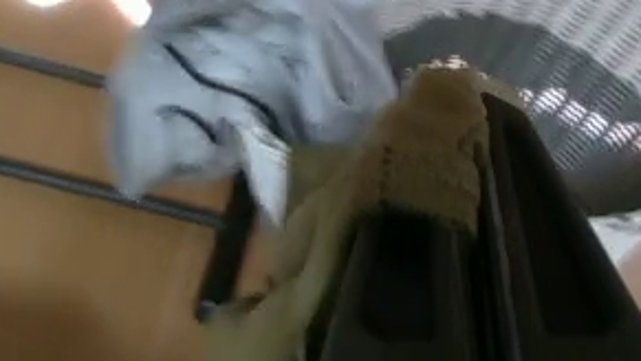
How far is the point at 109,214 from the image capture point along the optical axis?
34.78 inches

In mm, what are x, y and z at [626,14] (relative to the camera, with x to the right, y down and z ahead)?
(328, -178, 730)

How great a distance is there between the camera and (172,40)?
44.7cm

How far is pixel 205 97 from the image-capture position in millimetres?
463

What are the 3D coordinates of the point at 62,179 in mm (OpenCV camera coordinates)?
(-300, -2, 891)

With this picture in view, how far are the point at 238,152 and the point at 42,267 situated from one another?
0.447m

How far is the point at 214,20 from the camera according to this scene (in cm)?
44.4

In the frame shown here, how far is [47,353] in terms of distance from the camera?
0.803m

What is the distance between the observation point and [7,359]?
31.23 inches

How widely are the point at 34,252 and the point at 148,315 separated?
0.482 ft

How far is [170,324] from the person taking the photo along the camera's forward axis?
0.836 m

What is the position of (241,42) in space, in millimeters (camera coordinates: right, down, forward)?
(-48, -86, 453)

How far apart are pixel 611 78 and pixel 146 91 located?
54.4 centimetres

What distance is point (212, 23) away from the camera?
17.48 inches

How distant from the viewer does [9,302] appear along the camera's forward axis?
82.0 centimetres
